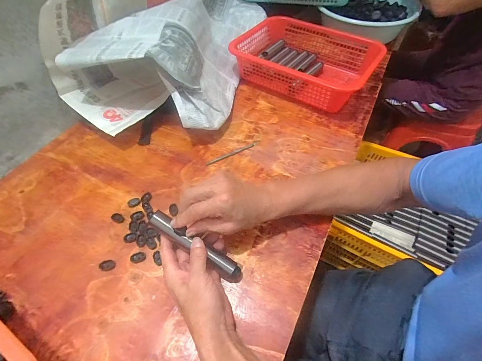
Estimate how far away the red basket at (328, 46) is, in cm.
67.7
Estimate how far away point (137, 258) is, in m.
0.403
